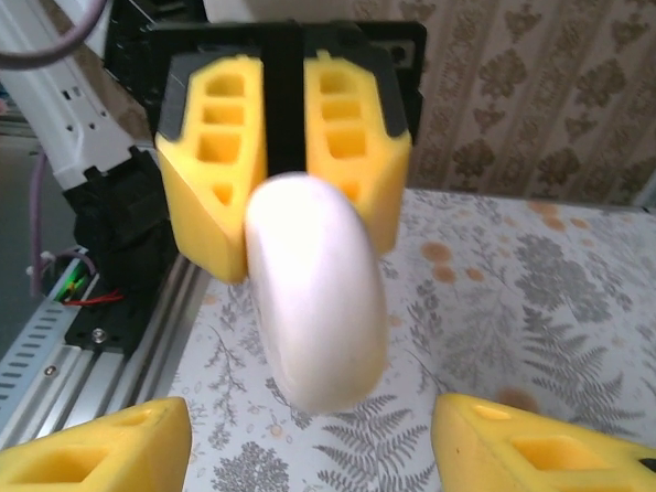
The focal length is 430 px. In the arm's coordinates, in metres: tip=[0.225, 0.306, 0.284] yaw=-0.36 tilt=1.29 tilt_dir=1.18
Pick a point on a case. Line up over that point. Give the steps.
Case: pixel (315, 308)
Where the gripper would land: (311, 416)
Error right in the image ≈ -0.002 m
Error up in the image ≈ 0.000 m
Image right, in the arm's axes = (cos(yaw), sin(yaw)) = (cos(-0.36), sin(-0.36)) = (0.936, -0.352)
Image up, in the arm's axes = (-sin(yaw), cos(yaw)) = (0.352, 0.936)
Move = error right * image right + error up * image up = -0.002 * (0.936, -0.352) + 0.000 * (0.352, 0.936) = (-0.002, 0.001) m
Goal = tip + move = (0.225, 0.306) + (-0.002, 0.001) = (0.223, 0.307) m
Length of the move = sqrt((-0.002)^2 + 0.001^2) = 0.002 m
Lined up before moving (within 0.02 m)? 0.002 < 0.02, so yes
